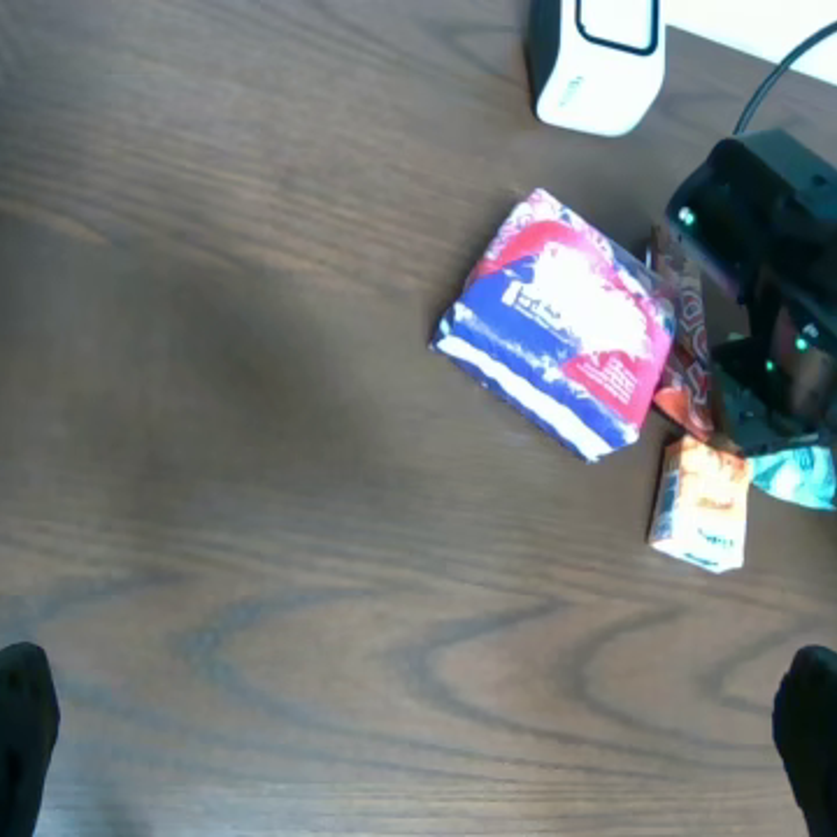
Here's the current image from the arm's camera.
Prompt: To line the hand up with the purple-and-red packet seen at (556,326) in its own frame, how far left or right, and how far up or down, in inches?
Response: You'd move 3in right and 3in down.

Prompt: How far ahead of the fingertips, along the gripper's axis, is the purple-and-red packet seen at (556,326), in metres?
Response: About 0.37m.

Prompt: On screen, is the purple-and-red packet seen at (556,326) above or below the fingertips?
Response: The purple-and-red packet seen at (556,326) appears above the fingertips in the image.

